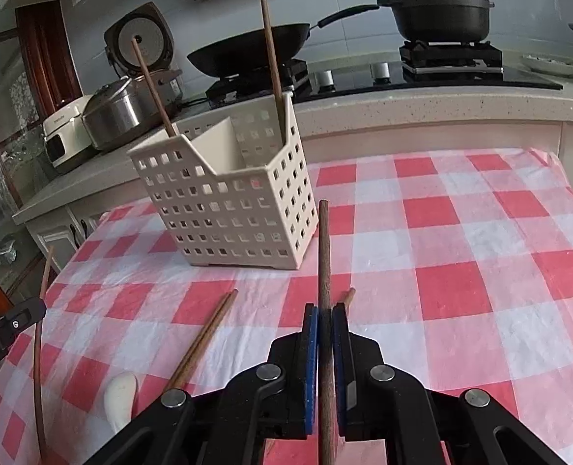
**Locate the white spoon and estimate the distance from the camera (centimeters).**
(122, 399), 19.5 centimetres

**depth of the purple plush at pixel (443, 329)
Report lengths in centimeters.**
purple plush not visible

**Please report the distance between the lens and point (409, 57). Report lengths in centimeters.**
52.4

